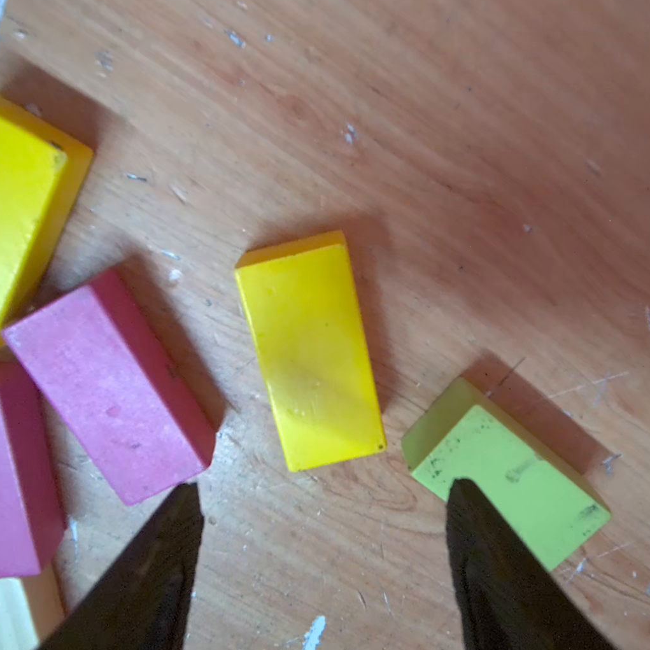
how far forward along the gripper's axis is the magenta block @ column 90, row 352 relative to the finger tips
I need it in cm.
3.1 centimetres.
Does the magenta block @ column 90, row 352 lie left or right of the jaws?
Left.
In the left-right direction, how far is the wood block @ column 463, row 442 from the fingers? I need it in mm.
Right 39 millimetres.
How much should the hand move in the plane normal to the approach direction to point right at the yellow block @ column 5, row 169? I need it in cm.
Left 7.9 centimetres and up 6.1 centimetres.
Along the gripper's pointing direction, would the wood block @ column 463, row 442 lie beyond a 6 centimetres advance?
No.
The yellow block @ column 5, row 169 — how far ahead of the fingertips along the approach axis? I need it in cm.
4.0 centimetres.
